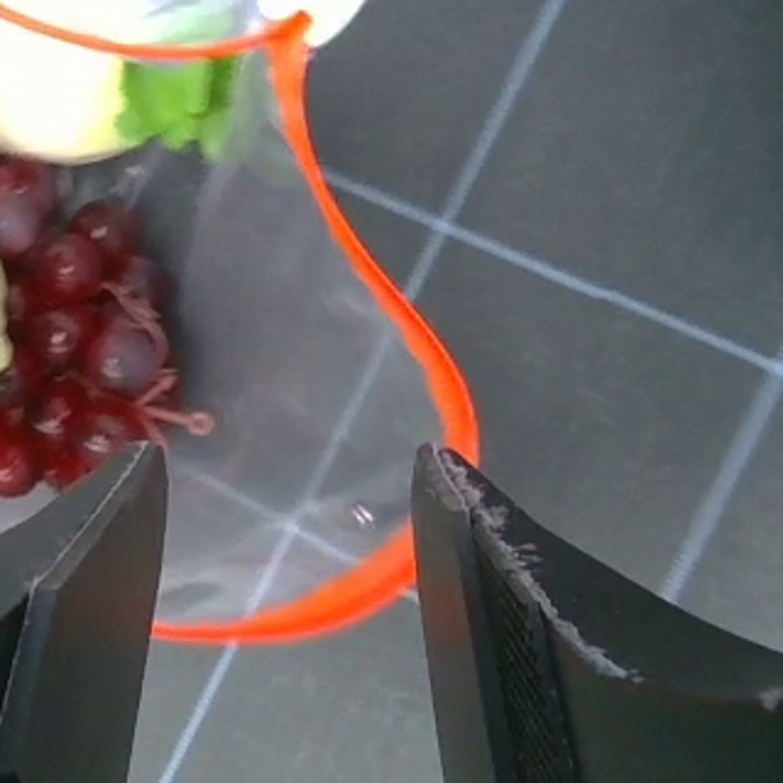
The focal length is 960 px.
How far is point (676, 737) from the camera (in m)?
0.047
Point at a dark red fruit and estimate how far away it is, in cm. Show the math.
Location: (67, 265)
Opposite edges: (30, 269), (101, 269)
Size in the image = 101 - 30 = 71 px
Physical size ≈ 2.1 cm
Distance from the camera = focal length * physical size / size in the image = 960 * 2.1 / 71 = 28.4 cm
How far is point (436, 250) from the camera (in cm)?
30.7
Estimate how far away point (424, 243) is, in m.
0.308
